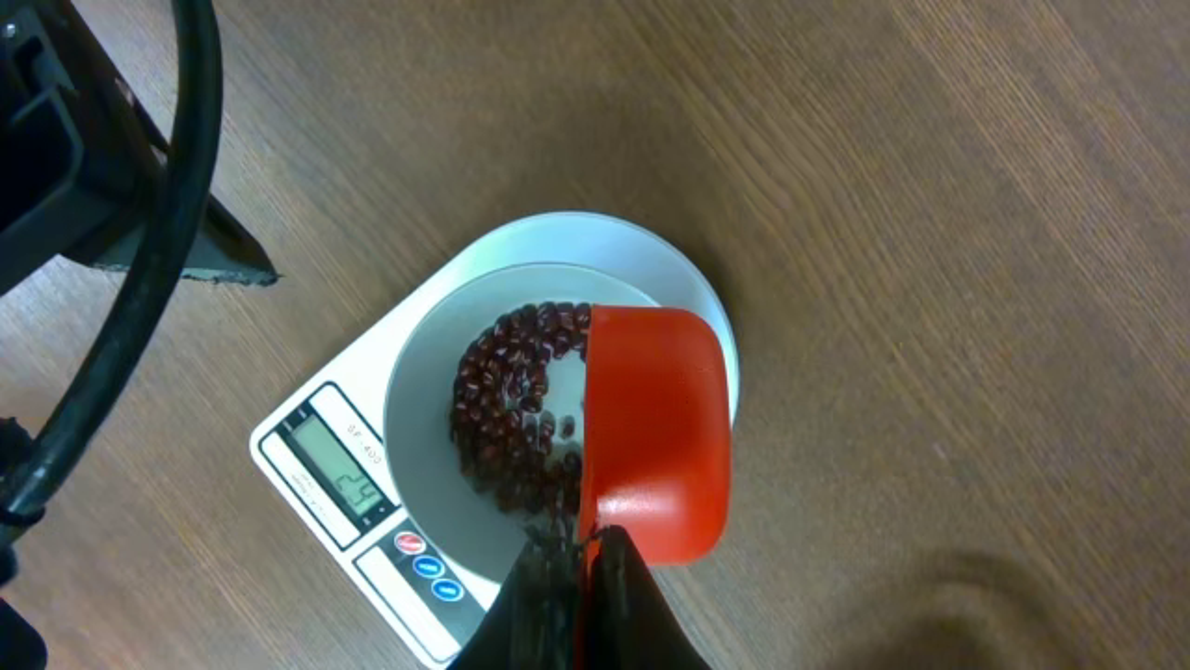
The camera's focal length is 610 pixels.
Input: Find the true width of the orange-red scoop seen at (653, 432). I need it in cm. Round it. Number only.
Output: 3
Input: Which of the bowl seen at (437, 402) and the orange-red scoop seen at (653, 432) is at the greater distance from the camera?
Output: bowl
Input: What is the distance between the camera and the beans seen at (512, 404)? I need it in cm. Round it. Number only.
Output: 26
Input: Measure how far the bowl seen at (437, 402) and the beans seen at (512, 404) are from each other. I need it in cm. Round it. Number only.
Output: 3
